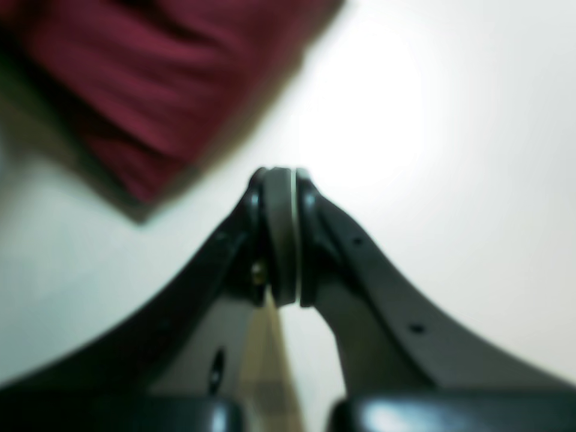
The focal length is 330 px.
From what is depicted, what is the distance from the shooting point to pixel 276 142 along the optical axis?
0.157 m

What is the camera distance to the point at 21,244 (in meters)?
0.148

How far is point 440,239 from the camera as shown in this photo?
14.6 cm

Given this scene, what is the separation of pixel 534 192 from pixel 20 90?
0.835 ft

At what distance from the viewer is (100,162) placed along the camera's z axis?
0.156 meters

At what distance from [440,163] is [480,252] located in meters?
0.044

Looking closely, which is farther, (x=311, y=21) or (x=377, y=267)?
(x=311, y=21)

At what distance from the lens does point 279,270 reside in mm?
95

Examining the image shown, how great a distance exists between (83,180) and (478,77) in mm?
199

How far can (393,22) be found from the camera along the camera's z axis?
17.1cm

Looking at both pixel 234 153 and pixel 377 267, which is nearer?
pixel 377 267

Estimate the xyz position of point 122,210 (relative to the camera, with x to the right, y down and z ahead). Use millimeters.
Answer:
(-76, -3, 151)

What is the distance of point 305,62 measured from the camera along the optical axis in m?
0.166

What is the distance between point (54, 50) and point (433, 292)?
0.212 meters

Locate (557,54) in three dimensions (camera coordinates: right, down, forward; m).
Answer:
(0.140, -0.084, 0.167)

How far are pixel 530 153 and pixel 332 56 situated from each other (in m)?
0.107

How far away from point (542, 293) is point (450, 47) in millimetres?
126

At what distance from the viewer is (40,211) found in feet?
0.497

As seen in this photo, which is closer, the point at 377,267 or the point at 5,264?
the point at 377,267

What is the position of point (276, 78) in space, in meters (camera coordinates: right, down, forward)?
(-0.006, -0.069, 0.165)

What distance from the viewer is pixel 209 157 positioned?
6.14 inches
